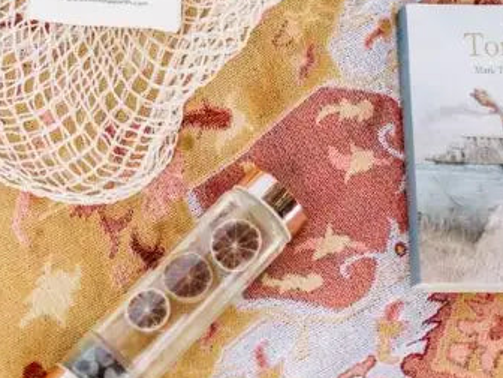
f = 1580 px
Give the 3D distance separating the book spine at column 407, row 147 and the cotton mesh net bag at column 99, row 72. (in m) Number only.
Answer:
0.26
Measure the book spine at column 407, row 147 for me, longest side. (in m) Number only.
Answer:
0.22
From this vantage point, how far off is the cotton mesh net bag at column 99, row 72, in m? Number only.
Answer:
1.29
